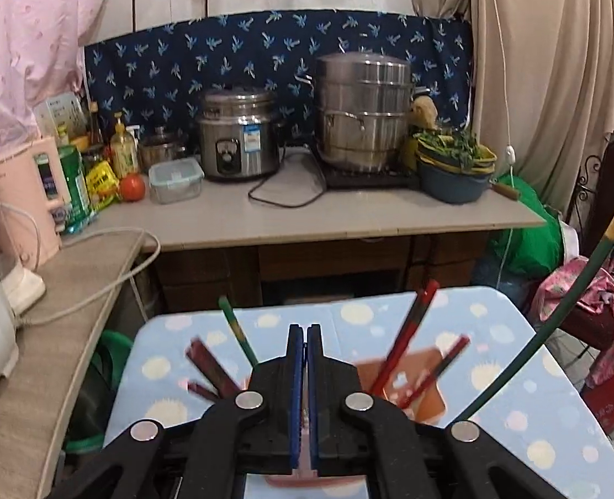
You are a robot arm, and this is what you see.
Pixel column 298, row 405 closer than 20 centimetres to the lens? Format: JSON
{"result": true}
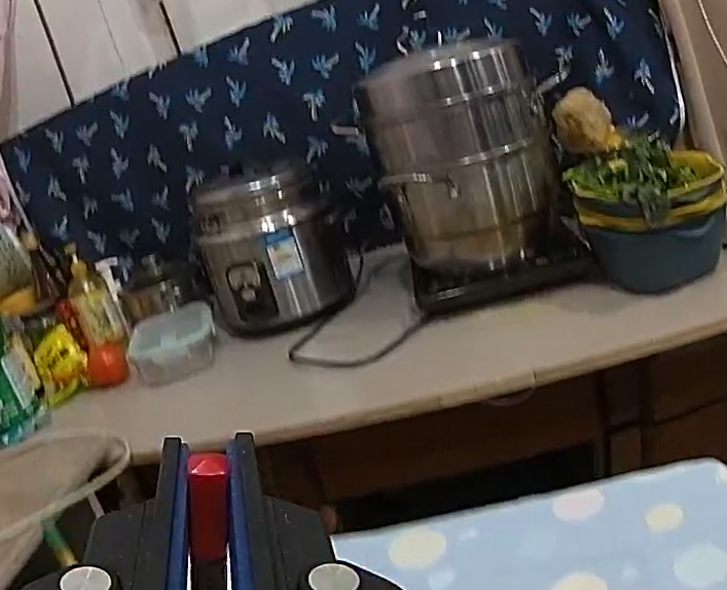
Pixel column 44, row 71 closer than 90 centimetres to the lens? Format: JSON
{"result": false}
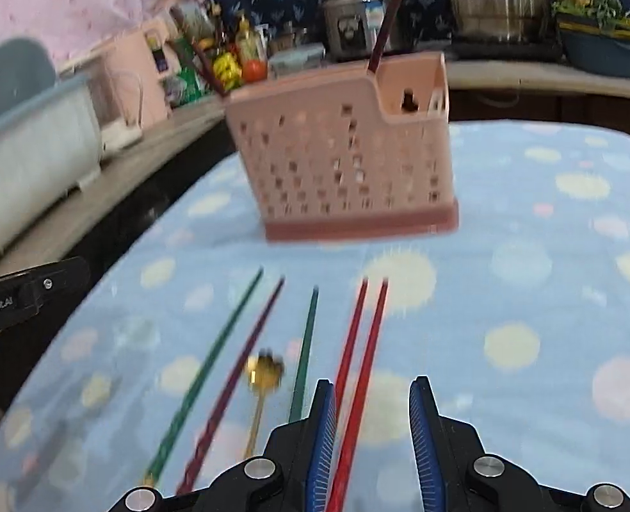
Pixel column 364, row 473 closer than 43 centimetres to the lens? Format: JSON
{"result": true}
